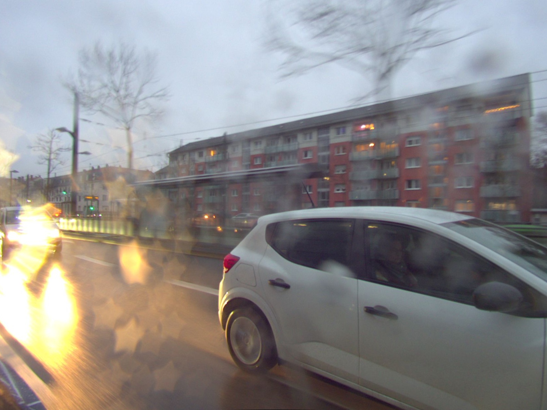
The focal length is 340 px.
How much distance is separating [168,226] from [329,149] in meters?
38.1

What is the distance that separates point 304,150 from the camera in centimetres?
5246

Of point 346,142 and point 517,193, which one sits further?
point 346,142

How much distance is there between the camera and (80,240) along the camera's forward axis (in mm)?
17170

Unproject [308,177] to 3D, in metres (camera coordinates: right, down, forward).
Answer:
(1.16, -0.89, 11.18)

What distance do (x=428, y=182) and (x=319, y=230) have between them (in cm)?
4198

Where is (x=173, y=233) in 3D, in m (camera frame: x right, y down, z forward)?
(-3.99, 1.11, 13.61)

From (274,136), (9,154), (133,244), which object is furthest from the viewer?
(274,136)

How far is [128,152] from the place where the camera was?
1744cm

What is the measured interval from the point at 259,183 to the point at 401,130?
37.3 metres

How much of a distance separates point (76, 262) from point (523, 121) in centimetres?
4113

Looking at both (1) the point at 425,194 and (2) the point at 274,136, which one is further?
(2) the point at 274,136

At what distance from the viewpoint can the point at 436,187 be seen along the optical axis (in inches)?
1580

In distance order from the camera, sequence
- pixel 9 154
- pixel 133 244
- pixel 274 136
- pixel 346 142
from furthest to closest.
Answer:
pixel 274 136 > pixel 346 142 > pixel 9 154 > pixel 133 244

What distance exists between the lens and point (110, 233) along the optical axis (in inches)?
662

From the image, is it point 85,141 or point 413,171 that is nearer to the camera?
point 85,141

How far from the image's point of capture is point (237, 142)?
61.9 metres

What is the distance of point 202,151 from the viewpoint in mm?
68830

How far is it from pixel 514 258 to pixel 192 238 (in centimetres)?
1180

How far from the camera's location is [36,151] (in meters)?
24.9

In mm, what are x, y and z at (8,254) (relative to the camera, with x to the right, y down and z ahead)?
(-8745, 1576, 11376)

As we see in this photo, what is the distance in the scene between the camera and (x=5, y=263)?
11338 millimetres

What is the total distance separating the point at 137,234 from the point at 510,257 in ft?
48.0
